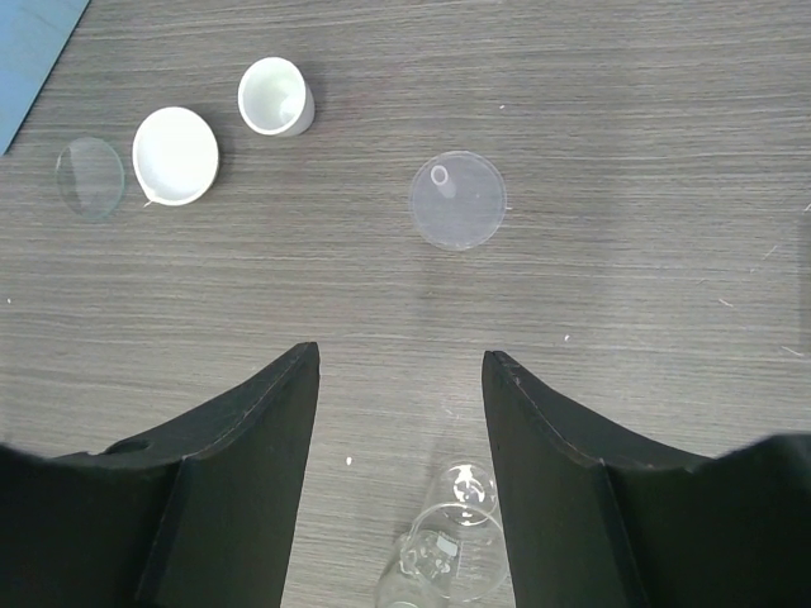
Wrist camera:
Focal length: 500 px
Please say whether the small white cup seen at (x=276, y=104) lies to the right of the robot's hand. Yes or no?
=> No.
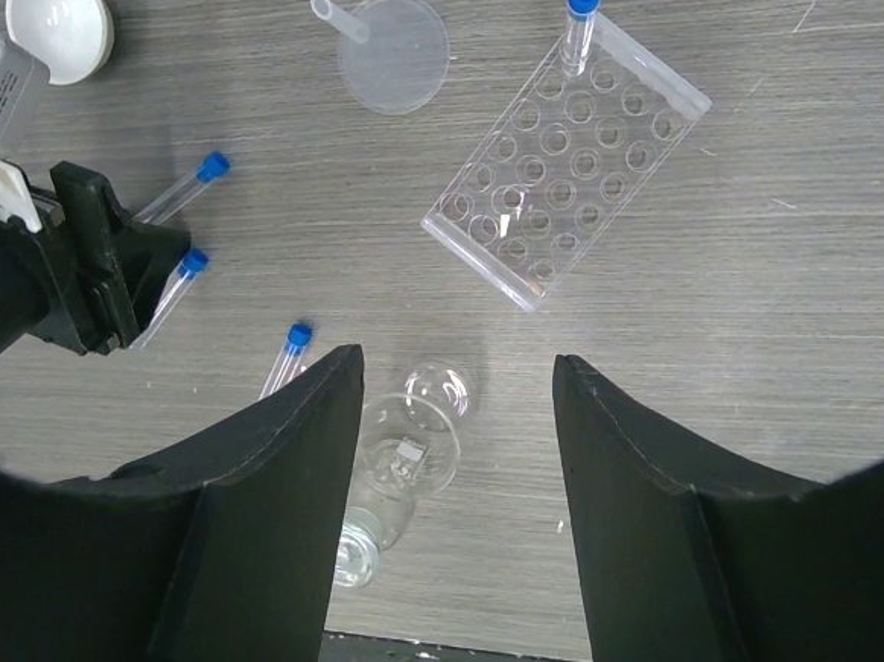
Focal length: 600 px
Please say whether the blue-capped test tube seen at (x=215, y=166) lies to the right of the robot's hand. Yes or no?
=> No.
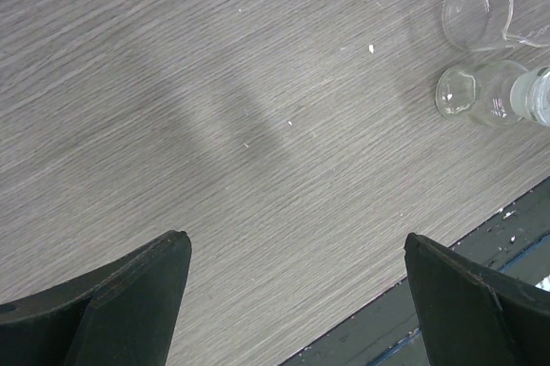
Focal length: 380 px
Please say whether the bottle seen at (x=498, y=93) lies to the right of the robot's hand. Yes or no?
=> Yes.
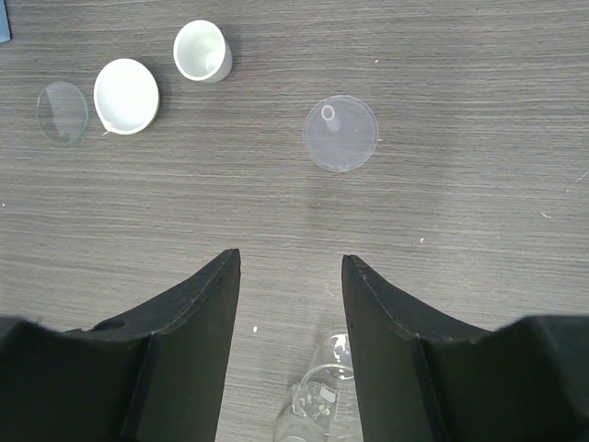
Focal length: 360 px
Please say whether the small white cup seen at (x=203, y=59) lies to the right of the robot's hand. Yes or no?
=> No.
